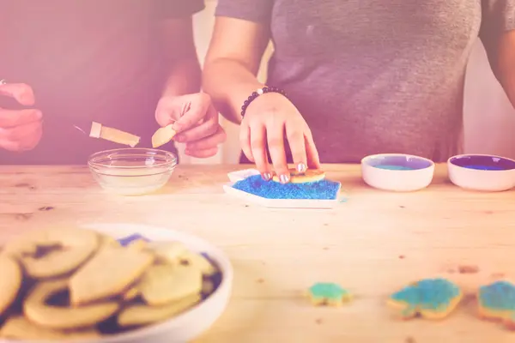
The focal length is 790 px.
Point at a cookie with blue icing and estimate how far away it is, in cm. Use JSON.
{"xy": [427, 298], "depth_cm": 73.4}
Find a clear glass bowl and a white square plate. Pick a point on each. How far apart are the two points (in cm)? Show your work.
Clear glass bowl: at (132, 170), depth ≈ 105.7 cm
White square plate: at (272, 201), depth ≈ 96.3 cm
Gap across the image ≈ 19.0 cm
Depth gap = 105.7 − 96.3 = 9.4 cm
Distance = √(gap across the image² + depth gap²) = √(19.0² + 9.4²) = 21.2 cm
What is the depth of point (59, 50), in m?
1.255
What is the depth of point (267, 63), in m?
1.333
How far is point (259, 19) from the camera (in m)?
1.265
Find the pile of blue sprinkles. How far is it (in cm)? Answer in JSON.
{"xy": [288, 189], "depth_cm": 99.1}
